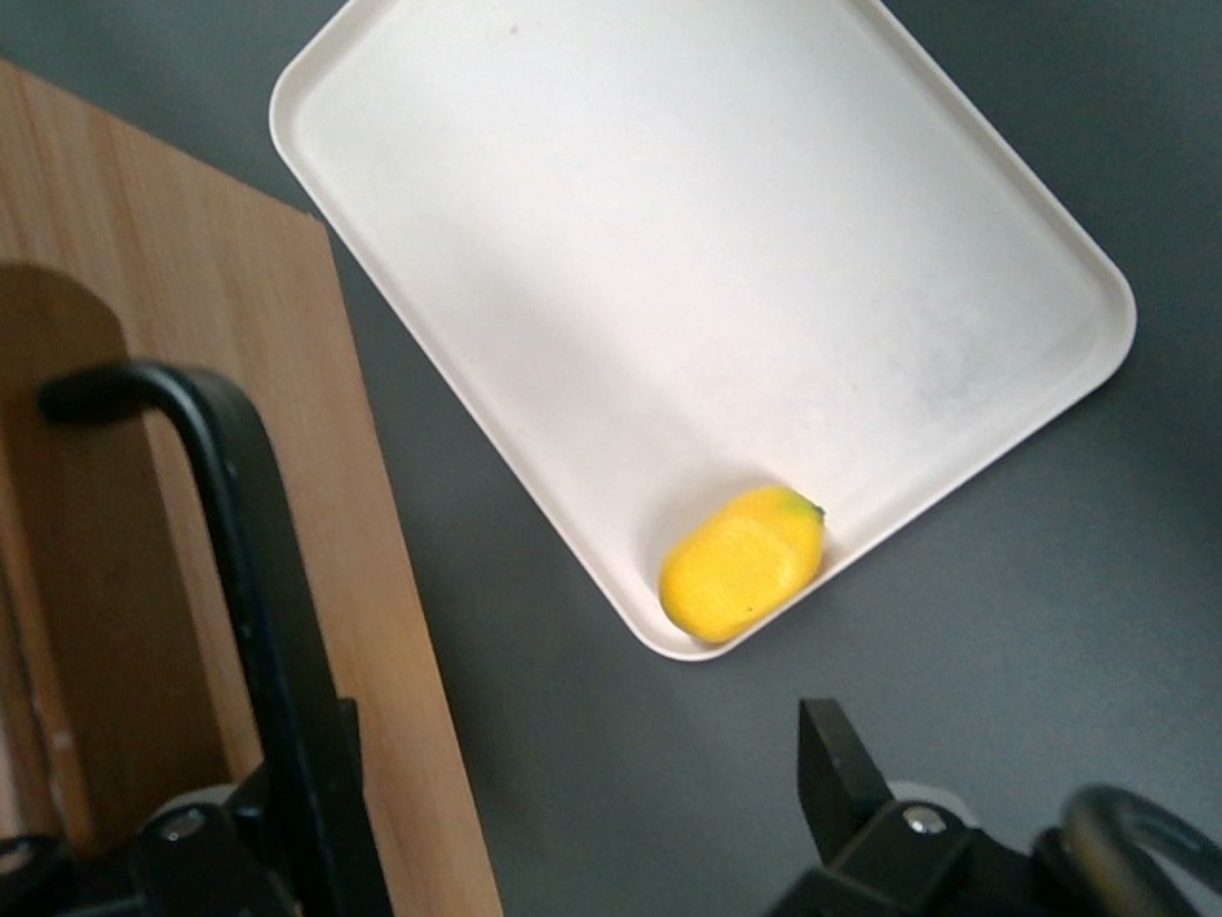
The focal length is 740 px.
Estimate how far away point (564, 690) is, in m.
0.385
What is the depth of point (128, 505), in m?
0.134
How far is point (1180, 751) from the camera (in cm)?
31.9
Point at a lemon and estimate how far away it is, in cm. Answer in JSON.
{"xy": [753, 554], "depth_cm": 31.2}
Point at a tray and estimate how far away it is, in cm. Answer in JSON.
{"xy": [711, 249], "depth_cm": 35.3}
